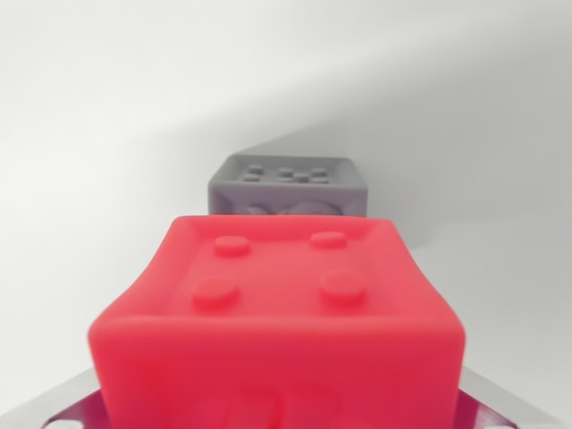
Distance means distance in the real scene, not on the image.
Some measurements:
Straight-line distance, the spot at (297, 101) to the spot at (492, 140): 87 mm.
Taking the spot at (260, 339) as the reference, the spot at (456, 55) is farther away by 122 mm.
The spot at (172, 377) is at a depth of 69 mm.
